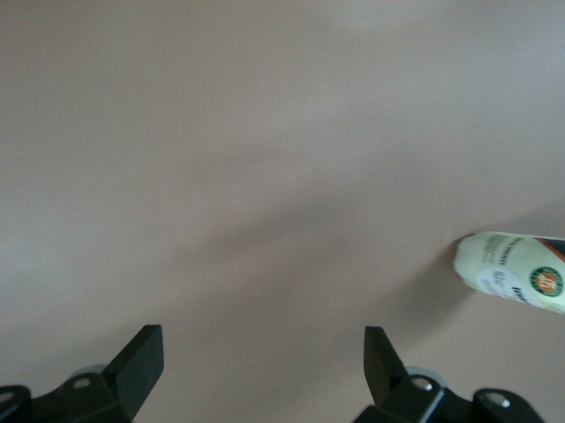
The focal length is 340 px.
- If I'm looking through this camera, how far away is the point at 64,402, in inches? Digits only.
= 3.8
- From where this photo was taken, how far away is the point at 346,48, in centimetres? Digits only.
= 37.9
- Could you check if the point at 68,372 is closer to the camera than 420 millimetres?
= Yep
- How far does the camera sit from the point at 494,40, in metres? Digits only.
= 0.446
